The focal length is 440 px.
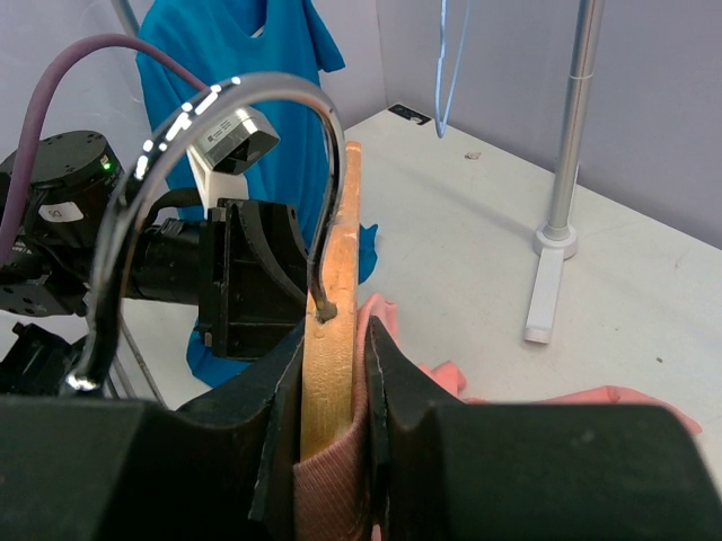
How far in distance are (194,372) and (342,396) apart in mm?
528

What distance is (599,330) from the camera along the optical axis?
54.2 centimetres

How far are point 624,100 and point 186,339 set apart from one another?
704 millimetres

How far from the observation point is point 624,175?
67.8cm

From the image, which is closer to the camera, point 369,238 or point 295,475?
point 295,475

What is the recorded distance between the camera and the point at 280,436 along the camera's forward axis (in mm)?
68

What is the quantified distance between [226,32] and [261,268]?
30.5 cm

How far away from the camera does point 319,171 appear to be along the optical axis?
728 millimetres

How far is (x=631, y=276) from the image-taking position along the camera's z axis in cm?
59.1

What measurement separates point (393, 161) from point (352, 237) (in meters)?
0.747

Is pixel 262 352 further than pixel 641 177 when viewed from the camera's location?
No

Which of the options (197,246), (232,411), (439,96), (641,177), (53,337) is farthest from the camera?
(439,96)

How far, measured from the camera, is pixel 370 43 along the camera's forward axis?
2.999ft

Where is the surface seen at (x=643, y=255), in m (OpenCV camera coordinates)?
(0.395, -0.031, 0.612)

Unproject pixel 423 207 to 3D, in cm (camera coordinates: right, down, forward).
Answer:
(10.5, -11.6, 74.3)

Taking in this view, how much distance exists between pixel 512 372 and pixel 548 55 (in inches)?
19.16

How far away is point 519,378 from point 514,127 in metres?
0.486

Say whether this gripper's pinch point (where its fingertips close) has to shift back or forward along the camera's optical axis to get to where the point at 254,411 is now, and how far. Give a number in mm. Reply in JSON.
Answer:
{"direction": "back", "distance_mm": 78}

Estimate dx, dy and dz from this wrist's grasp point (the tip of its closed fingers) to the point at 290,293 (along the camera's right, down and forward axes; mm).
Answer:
(-38, -6, 125)

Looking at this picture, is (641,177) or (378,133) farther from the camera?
(378,133)

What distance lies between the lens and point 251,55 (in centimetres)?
49.3

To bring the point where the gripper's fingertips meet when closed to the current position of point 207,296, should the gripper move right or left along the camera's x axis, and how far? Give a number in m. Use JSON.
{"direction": "left", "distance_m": 0.091}

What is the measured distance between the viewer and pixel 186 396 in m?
0.559

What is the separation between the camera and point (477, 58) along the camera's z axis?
77.5 cm

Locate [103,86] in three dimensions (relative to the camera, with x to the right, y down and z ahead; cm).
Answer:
(-39.1, -28.9, 66.1)

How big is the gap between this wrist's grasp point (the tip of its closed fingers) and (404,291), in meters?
0.484

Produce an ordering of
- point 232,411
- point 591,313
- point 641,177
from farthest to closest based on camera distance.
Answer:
point 641,177 → point 591,313 → point 232,411
